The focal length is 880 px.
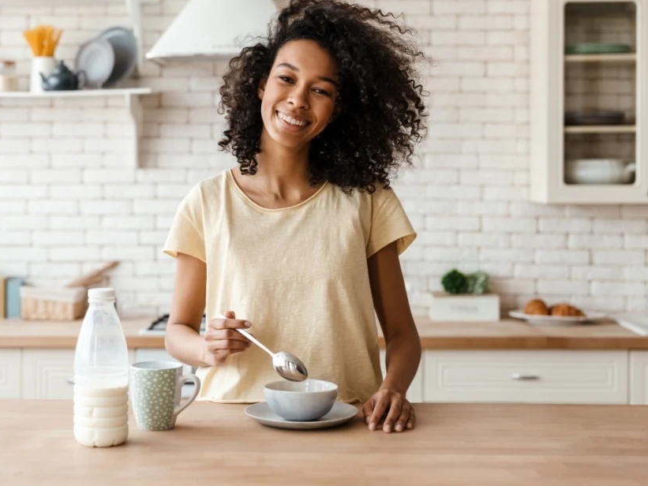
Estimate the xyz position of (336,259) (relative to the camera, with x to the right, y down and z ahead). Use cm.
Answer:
(3, 4, 208)

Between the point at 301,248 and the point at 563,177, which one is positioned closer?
the point at 301,248

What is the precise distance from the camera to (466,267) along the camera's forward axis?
13.7 feet

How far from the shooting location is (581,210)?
13.7 feet

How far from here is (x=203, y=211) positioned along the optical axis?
2118 mm

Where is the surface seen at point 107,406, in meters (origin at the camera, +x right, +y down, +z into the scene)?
(-0.40, 0.30, 1.62)

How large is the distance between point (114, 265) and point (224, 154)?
742 mm

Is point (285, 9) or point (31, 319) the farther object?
point (31, 319)

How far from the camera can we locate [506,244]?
164 inches

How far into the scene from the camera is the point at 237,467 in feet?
4.94

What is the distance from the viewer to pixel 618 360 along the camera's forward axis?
356 cm

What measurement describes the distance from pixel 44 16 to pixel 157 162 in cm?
86

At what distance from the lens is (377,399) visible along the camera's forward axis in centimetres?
183

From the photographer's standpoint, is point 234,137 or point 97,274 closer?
point 234,137

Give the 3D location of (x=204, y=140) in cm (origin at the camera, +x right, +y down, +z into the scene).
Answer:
(-56, -48, 413)

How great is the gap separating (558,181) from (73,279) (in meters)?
2.26

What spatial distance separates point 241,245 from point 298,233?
0.46 ft

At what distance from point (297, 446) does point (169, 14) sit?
116 inches

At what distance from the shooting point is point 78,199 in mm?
4146

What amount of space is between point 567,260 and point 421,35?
126 cm

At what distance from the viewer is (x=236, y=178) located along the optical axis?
2.21m
